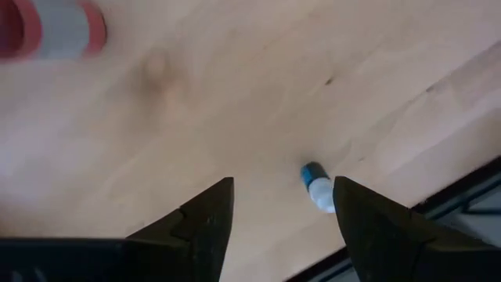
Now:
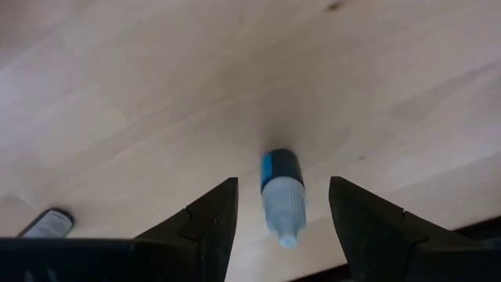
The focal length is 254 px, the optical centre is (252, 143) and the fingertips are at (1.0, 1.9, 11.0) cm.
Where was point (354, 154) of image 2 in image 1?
[355, 158]
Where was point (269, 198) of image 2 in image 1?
[314, 193]
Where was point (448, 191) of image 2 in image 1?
[420, 169]
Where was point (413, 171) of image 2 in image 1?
[394, 161]
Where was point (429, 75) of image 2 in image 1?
[390, 104]
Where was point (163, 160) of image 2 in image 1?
[238, 183]
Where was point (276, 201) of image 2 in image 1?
[319, 194]
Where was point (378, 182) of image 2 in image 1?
[374, 172]
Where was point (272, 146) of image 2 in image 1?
[305, 162]
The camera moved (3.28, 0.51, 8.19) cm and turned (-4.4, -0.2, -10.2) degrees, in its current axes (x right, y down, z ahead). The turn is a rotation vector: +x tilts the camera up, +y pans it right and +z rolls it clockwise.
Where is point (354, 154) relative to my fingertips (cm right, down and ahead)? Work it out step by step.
Match in image 1: (355, 158)
Lens distortion: small
Without the rotation = (355, 158) rotated by (4.4, 0.2, 10.2) degrees = (353, 157)
Disparity in y = 157 − 154 = 3 px, too small to triangulate
Depth by eye ≈ 13.5 cm
Right of the camera = (x − centre x) × depth / focal length = (354 − 252) × 13.5 / 254 = 5.4 cm
Down from the camera = (y − centre y) × depth / focal length = (154 − 143) × 13.5 / 254 = 0.6 cm
From the fingertips = (right, down, depth) − fingertips = (5.4, 0.6, 13.5) − (1.0, 1.9, 11.0) = (4.4, -1.3, 2.5) cm
Between the fingers? no
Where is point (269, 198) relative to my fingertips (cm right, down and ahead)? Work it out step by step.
Match in image 1: (314, 193)
Lens distortion: small
Without the rotation = (314, 193) rotated by (4.4, 0.2, 10.2) degrees = (306, 183)
Disparity in x = 306 − 269 = 37 px
Pixels from centre = 306 − 252 = 54 px
Depth = (focal length × move right − pixels from centre × move ahead) / disparity = (254 × 3.28 − 54 × 8.19) / 37 = (833.12 − 442.26) / 37 = 390.86 / 37 = 10.6 cm
Right of the camera = (x − centre x) × depth / focal length = (269 − 252) × 10.6 / 254 = 0.7 cm
Down from the camera = (y − centre y) × depth / focal length = (198 − 143) × 10.6 / 254 = 2.3 cm
From the fingertips = (right, down, depth) − fingertips = (0.7, 2.3, 10.6) − (1.0, 1.9, 11.0) = (-0.3, 0.4, -0.4) cm
Between the fingers? yes
